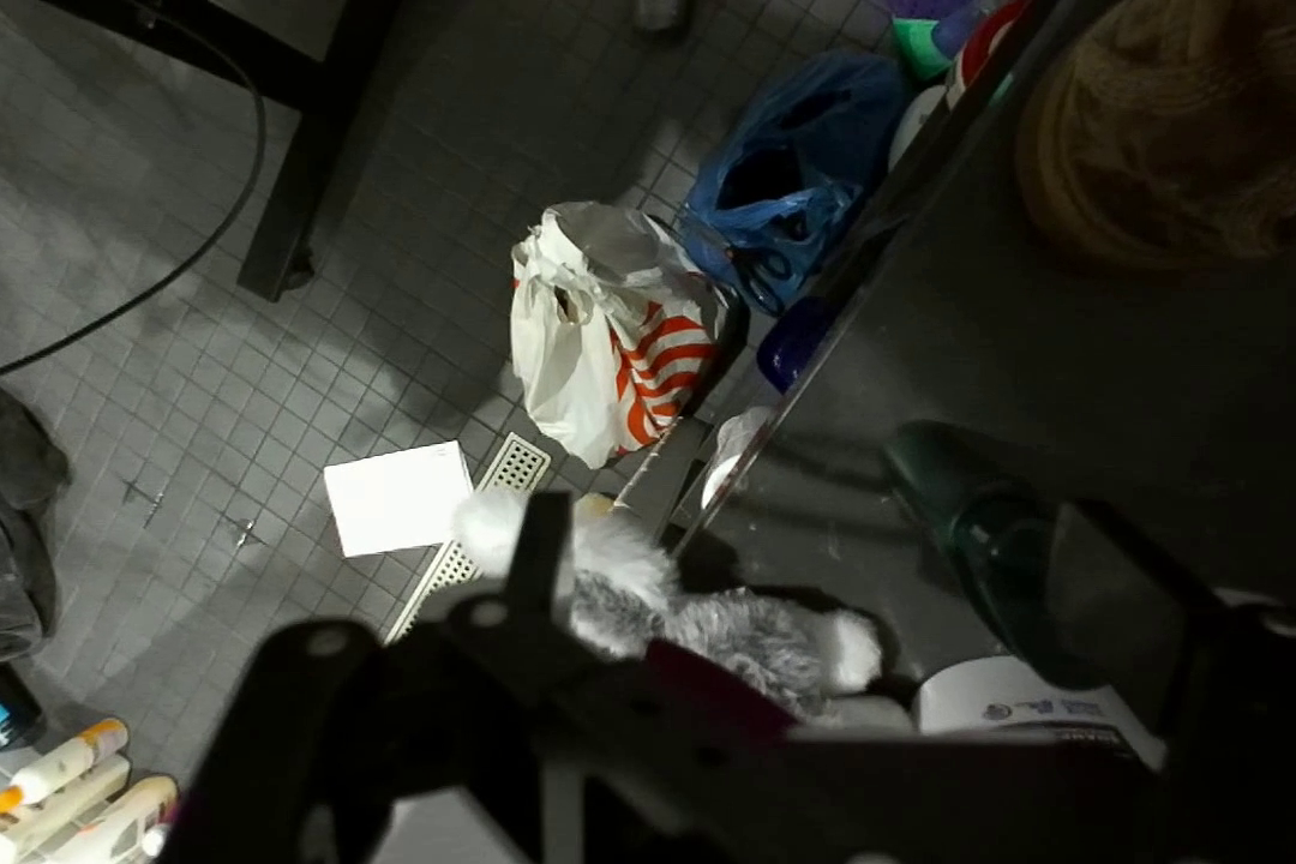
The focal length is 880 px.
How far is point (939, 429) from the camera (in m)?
0.308
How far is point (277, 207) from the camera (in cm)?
117.0
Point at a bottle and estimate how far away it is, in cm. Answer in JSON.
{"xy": [101, 739], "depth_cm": 135.2}
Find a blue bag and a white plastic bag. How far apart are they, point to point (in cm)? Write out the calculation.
Blue bag: pixel (821, 142), depth ≈ 96.3 cm
White plastic bag: pixel (607, 334), depth ≈ 105.3 cm
Gap across the image ≈ 31.1 cm
Depth gap = 105.3 - 96.3 = 9.0 cm
Distance = √(gap across the image² + depth gap²) = √(31.1² + 9.0²) = 32.4 cm
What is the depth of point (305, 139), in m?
1.147
